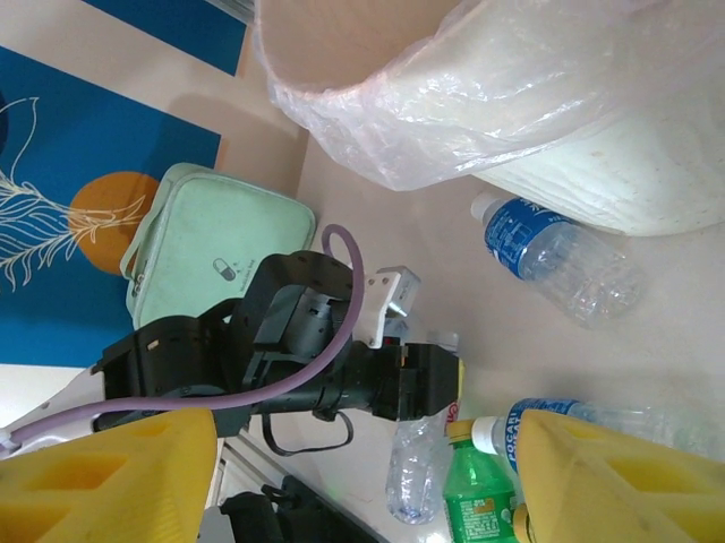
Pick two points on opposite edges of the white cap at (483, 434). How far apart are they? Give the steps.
Physical size ≈ 2.9 cm
Edges: (482, 452), (485, 417)
Size in the image = √((485 - 482)² + (452 - 417)²) = 35 px
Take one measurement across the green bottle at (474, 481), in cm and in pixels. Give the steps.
Physical size ≈ 5.3 cm
Edges: (446, 481), (511, 481)
Size in the image = 511 - 446 = 65 px
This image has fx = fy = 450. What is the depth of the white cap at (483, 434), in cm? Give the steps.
Distance = focal length × physical size / size in the image = 450 × 2.9 / 35 = 37.3 cm
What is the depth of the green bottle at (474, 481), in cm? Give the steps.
Distance = focal length × physical size / size in the image = 450 × 5.3 / 65 = 36.7 cm
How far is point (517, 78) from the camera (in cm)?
14.0
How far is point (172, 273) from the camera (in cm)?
59.9
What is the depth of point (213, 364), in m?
0.287
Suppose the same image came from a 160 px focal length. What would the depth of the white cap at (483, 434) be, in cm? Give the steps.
Distance = focal length × physical size / size in the image = 160 × 2.9 / 35 = 13.3 cm
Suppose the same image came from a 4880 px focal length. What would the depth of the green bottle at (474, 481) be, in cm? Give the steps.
Distance = focal length × physical size / size in the image = 4880 × 5.3 / 65 = 397.9 cm
